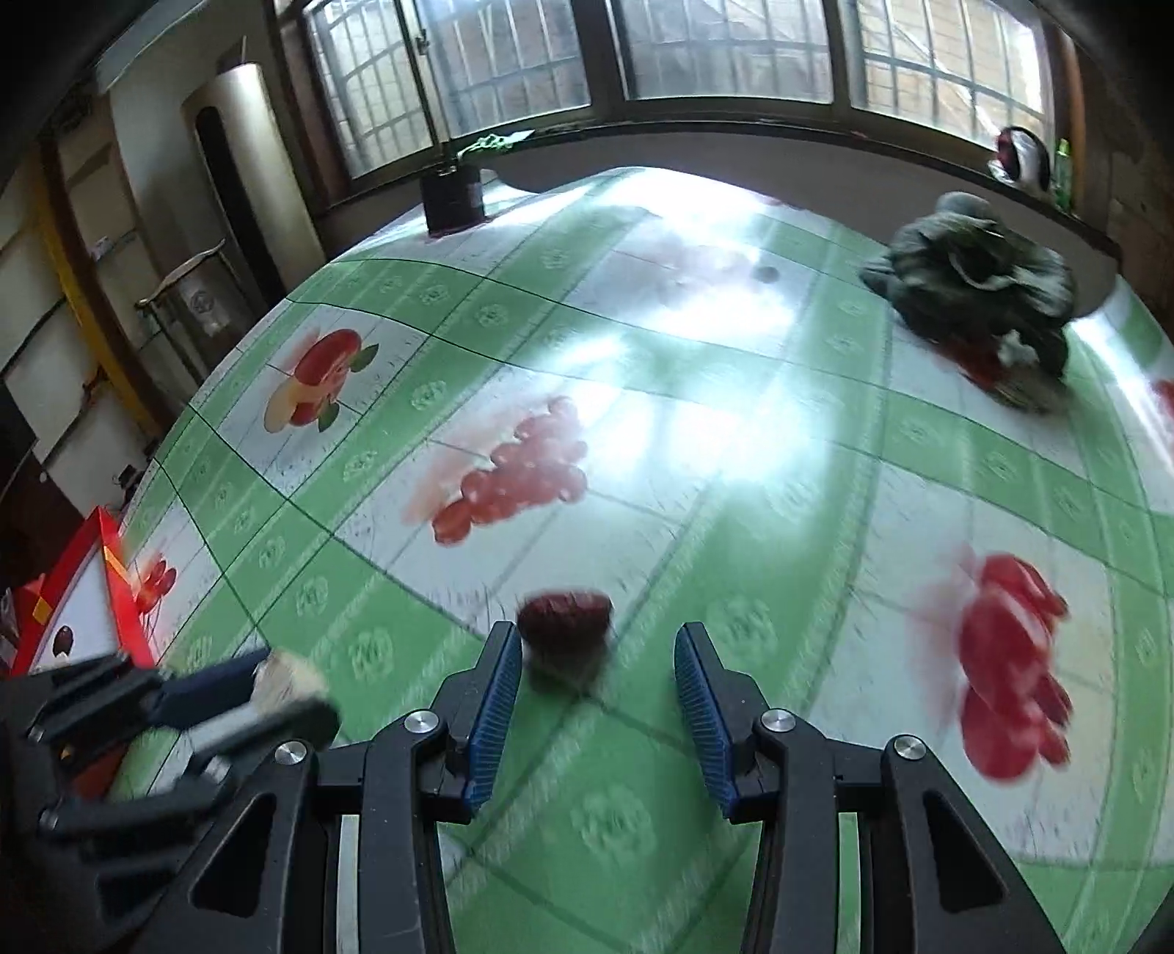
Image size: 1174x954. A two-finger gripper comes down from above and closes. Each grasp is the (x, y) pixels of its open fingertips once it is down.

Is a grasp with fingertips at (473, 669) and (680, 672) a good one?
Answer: No

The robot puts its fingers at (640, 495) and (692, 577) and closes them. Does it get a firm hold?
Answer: No

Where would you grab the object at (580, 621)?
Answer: [[570, 684], [571, 584]]

